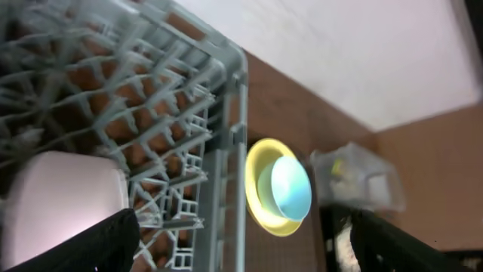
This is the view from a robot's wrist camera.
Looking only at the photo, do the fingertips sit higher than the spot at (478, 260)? Yes.
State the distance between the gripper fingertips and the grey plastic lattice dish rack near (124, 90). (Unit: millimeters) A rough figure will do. I estimate 303 millimeters.
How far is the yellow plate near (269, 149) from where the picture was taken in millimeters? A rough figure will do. Roughly 500 millimeters.
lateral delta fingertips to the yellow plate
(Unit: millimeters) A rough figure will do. Probably 52 millimeters right.
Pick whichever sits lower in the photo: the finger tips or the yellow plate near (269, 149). The finger tips are lower in the photo.
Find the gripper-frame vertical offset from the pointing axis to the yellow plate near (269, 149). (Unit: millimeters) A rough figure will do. The gripper should go 172 millimeters down.
